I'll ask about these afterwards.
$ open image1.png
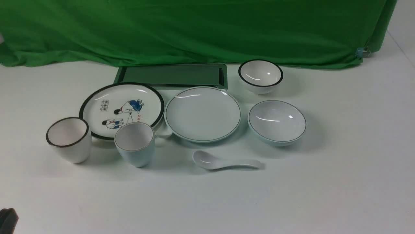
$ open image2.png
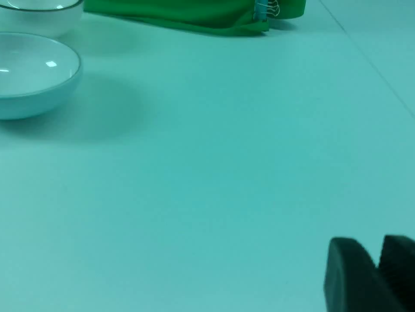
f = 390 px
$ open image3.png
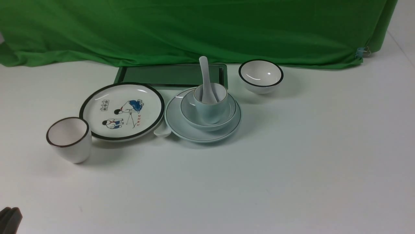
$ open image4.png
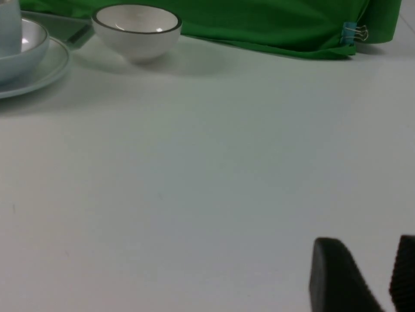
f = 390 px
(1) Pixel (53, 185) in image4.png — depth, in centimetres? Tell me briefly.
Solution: 33.3 cm or so.
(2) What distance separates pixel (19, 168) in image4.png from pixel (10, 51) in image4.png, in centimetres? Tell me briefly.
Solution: ~15.6 cm
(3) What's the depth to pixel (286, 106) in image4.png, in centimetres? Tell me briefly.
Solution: It's 48.2 cm away.
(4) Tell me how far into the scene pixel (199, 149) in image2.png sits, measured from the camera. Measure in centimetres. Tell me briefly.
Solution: It's about 37.4 cm away.
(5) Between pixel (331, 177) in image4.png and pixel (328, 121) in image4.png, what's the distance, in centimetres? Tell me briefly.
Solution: That's roughly 11.1 cm.
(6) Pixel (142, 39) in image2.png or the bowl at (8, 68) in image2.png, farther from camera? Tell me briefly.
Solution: Looks like pixel (142, 39) in image2.png.
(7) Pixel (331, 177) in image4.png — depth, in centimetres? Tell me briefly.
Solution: I'd estimate 37.3 cm.
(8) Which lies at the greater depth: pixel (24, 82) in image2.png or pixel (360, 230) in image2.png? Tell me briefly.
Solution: Pixel (24, 82) in image2.png, by depth.
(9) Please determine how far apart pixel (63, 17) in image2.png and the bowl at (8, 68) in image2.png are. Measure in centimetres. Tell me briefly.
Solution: Estimated: 8.8 cm.
